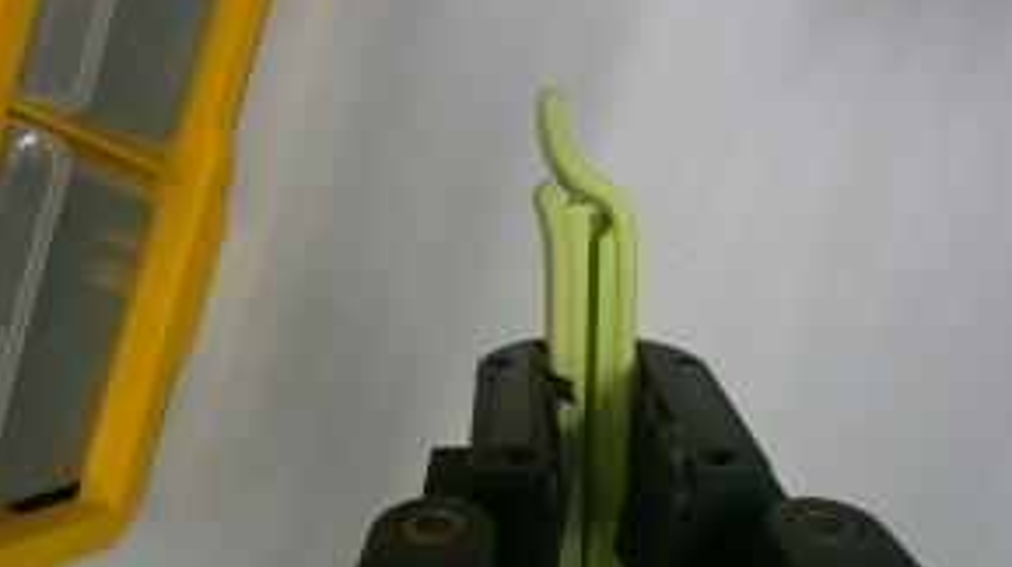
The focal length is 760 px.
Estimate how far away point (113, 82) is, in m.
0.219
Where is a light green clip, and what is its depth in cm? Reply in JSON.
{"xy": [590, 232], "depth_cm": 10.0}
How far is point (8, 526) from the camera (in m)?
0.230
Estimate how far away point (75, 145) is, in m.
0.210
